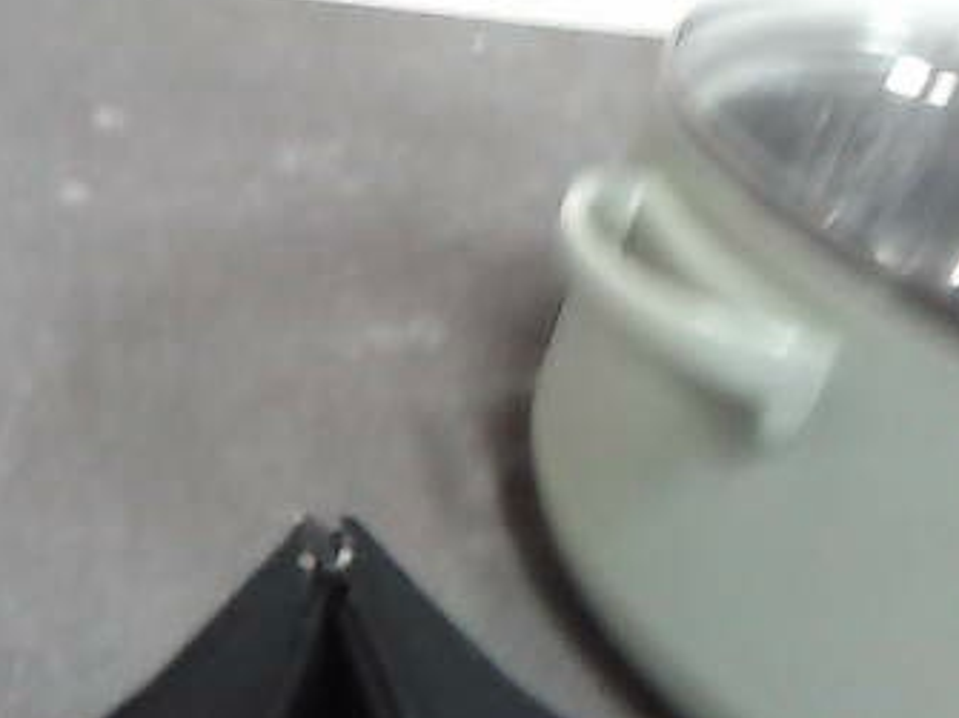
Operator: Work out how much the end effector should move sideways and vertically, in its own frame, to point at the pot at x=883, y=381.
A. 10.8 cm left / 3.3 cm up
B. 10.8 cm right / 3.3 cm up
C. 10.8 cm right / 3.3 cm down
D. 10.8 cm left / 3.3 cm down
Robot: C
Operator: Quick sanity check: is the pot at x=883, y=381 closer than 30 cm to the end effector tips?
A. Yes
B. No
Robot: A
